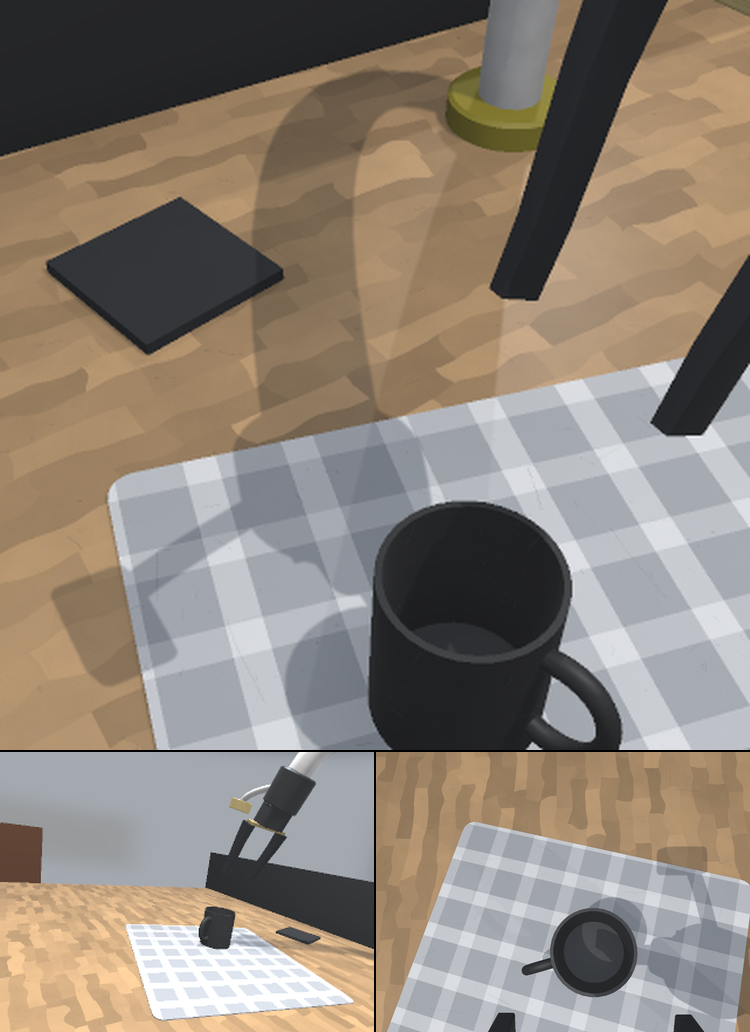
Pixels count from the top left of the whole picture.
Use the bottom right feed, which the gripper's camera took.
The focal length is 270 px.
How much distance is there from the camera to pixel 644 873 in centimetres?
33.0

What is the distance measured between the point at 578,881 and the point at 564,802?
115mm

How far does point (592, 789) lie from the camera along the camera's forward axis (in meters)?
0.367

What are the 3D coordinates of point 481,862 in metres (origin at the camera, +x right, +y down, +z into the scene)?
(-0.108, -0.039, 0.359)

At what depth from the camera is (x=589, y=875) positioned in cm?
33.8

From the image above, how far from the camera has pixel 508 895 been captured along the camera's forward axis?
344 mm

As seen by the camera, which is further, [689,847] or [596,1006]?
[689,847]

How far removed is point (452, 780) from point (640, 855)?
0.292m

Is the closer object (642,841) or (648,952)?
(648,952)

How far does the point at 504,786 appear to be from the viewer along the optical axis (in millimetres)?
384

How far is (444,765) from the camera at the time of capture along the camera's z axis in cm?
40.4

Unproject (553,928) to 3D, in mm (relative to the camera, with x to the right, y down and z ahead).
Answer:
(-11, 45, 328)

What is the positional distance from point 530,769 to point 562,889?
0.608 feet

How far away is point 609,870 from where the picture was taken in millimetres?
336

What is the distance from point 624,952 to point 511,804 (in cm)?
25.1

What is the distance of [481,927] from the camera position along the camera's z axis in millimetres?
339

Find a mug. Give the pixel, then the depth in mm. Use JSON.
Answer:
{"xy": [590, 953], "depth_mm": 312}
